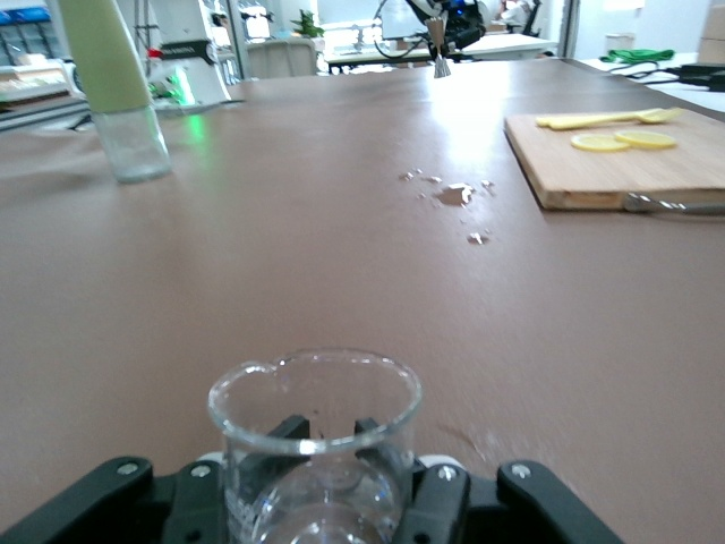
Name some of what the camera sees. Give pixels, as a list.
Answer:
- beaker (314,435)

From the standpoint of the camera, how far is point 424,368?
20.8 centimetres

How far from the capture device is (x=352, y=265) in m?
0.306

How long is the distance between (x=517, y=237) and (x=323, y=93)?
3.141 feet

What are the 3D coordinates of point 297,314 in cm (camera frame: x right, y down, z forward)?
(-4.0, 2.4, 25.8)

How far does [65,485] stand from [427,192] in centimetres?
35.2

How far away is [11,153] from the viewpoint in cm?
78.4

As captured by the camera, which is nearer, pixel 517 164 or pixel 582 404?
pixel 582 404

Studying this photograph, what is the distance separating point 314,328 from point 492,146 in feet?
1.353

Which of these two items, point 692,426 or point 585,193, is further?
point 585,193

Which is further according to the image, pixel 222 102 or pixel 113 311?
pixel 222 102

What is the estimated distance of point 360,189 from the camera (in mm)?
446

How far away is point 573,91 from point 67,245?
0.915 meters

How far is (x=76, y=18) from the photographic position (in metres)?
0.460

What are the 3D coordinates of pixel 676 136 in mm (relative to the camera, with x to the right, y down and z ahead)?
(338, -149, 470)

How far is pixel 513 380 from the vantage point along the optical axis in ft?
0.647

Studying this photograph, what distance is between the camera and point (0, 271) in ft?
1.133

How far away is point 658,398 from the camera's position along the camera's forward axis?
0.593 feet
